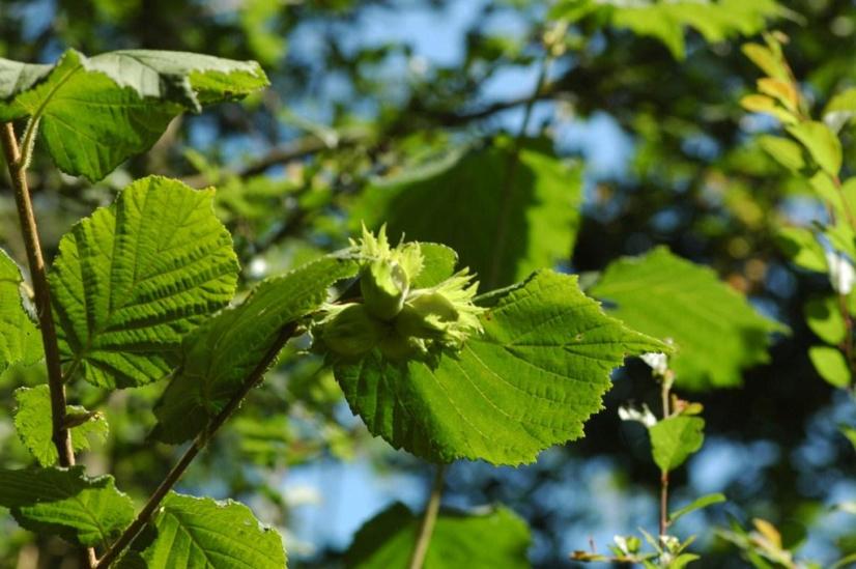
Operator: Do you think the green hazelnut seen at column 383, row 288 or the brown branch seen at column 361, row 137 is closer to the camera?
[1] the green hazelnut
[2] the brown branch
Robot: 1
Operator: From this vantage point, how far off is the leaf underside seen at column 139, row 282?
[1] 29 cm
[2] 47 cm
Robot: 2
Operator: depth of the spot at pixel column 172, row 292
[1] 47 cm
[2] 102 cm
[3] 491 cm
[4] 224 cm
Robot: 1
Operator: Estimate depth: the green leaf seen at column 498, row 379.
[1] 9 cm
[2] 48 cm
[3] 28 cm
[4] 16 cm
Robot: 2
